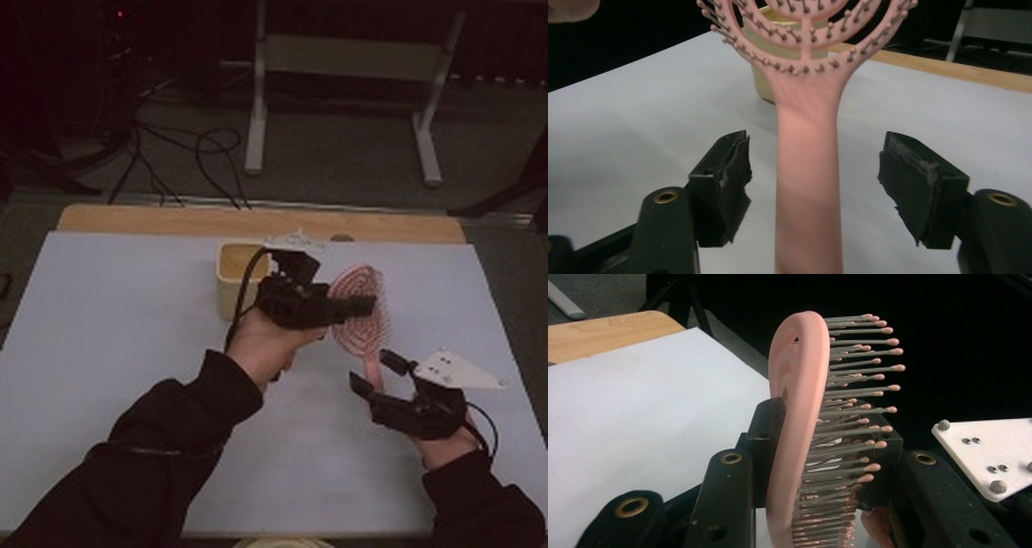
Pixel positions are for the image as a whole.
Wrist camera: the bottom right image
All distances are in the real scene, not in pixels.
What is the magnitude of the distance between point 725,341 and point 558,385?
1294 mm

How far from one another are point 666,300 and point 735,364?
3.640 feet

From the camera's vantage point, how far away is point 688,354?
0.42m

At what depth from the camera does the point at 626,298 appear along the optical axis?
4.752 feet

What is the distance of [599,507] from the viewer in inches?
8.88

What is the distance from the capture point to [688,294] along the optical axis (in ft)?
4.25

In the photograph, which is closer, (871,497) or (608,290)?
(871,497)

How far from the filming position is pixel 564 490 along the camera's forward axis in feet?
0.73

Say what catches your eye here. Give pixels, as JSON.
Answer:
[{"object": "pink hairbrush", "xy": [799, 416]}]

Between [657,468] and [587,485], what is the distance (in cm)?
6.0

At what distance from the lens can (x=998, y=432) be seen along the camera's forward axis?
0.551 feet

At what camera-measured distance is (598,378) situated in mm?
314

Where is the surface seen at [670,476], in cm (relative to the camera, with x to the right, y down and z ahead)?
(-13.1, 7.2, 27.1)

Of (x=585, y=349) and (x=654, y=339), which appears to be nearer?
(x=585, y=349)

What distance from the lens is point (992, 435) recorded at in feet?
0.54

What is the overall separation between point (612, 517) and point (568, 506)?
9.25 inches

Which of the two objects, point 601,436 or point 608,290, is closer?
point 601,436

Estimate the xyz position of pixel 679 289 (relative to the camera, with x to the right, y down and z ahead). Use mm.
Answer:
(-570, -625, 1261)
